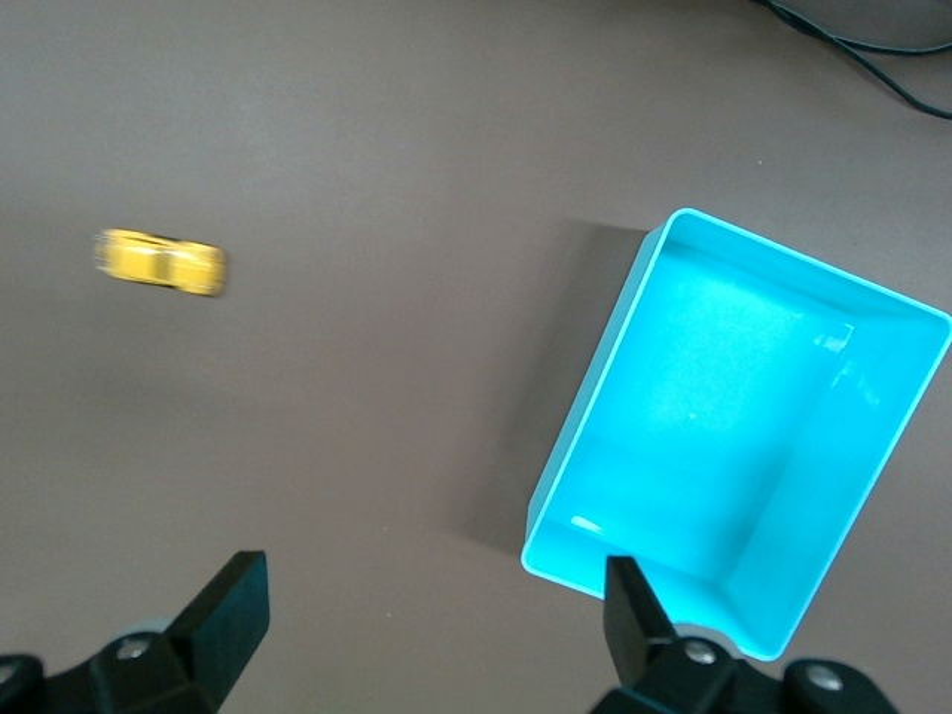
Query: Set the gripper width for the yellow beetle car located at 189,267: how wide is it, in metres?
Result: The span of the yellow beetle car located at 189,267 from edge to edge is 0.046m.
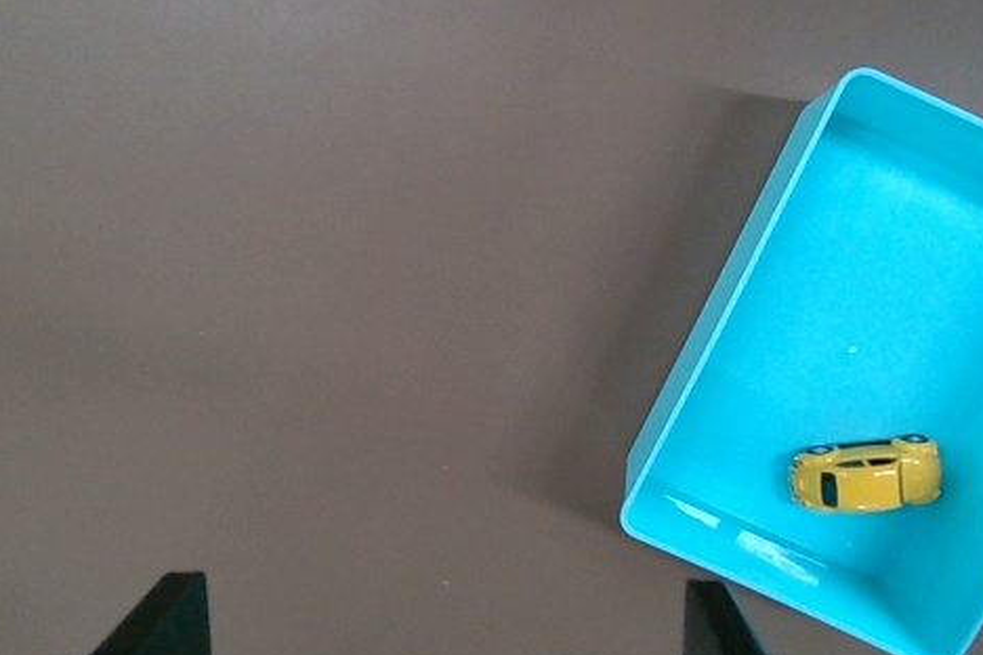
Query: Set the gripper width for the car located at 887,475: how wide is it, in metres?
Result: The span of the car located at 887,475 from edge to edge is 0.049m.
